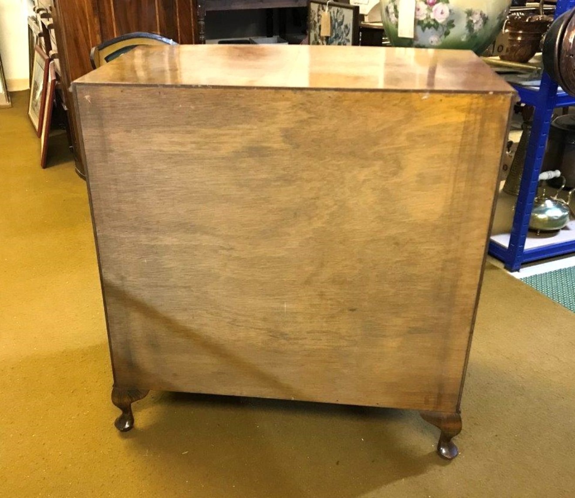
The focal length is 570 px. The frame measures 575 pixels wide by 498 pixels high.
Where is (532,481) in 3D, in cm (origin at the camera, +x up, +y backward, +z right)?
(-47, -115, 49)

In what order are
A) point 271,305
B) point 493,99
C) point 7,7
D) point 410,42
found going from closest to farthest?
point 493,99, point 271,305, point 410,42, point 7,7

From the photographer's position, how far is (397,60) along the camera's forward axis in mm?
1117

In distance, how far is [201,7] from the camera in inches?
97.2

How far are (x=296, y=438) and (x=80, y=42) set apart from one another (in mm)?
1826

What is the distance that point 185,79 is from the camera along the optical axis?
36.8 inches

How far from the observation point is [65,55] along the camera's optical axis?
2316 mm

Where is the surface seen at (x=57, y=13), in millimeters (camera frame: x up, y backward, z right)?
(928, -2250, -905)

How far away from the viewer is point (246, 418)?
1.30 meters

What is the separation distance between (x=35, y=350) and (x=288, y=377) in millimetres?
747

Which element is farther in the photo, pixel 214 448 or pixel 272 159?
pixel 214 448

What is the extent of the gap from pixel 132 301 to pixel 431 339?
22.7 inches

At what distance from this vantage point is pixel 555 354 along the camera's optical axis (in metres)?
1.51

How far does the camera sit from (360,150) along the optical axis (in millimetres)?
917

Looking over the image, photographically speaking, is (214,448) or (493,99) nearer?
(493,99)

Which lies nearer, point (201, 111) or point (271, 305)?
point (201, 111)

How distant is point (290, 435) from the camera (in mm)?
1255

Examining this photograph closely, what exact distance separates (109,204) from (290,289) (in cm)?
36

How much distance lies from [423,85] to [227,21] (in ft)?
9.80

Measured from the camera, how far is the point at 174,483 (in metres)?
1.14

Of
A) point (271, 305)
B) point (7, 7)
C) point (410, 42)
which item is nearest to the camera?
point (271, 305)

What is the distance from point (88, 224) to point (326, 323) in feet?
4.60

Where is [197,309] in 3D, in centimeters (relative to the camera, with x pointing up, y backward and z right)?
(-12, -110, -17)
